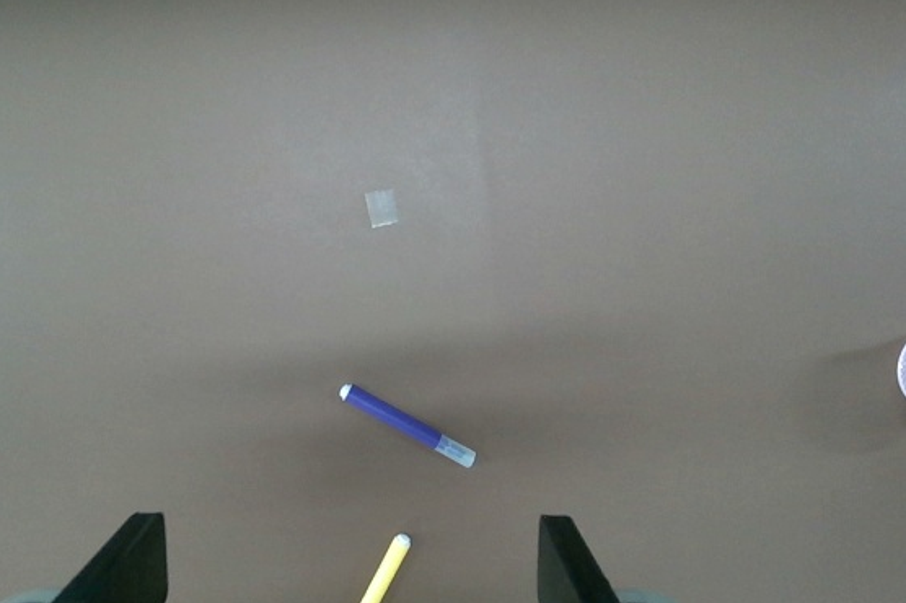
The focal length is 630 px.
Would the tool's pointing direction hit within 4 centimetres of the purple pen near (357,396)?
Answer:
No
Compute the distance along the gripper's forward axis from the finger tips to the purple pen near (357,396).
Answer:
About 39.2 centimetres along the axis.
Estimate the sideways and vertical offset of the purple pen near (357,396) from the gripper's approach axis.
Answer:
It's 2.2 centimetres to the left and 6.6 centimetres down.
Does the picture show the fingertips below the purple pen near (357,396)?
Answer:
Yes.
